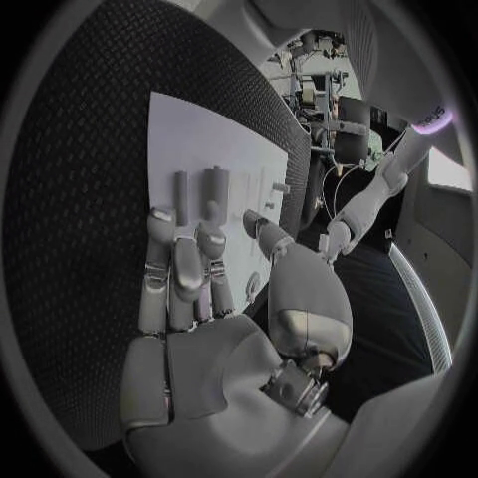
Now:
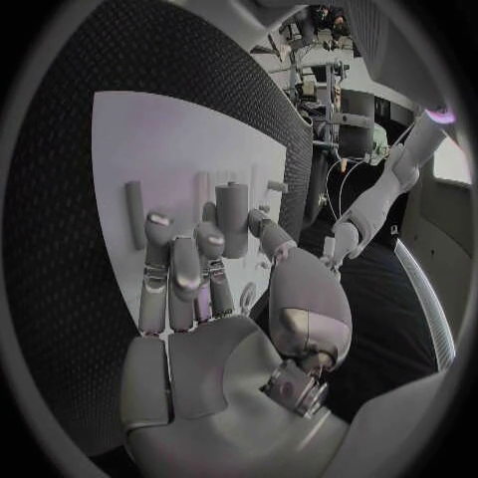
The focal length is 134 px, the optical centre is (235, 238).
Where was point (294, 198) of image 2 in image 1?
[293, 199]
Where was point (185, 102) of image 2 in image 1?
[215, 113]
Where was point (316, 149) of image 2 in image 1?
[313, 155]
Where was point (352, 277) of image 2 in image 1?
[347, 276]
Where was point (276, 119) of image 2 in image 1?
[279, 129]
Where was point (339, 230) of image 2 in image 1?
[332, 228]
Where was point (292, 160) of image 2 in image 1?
[291, 165]
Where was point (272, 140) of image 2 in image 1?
[274, 146]
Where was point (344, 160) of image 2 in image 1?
[339, 166]
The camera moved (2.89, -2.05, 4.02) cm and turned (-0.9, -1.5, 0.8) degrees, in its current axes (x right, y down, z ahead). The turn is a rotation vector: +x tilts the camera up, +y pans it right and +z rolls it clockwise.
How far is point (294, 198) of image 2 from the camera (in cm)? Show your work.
Same point in image 1: (293, 199)
Lens distortion: too large to triangulate
Estimated depth ≈ 45.8 cm
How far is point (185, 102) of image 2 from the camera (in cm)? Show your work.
Same point in image 1: (215, 113)
Lens distortion: too large to triangulate
Estimated depth ≈ 11.1 cm
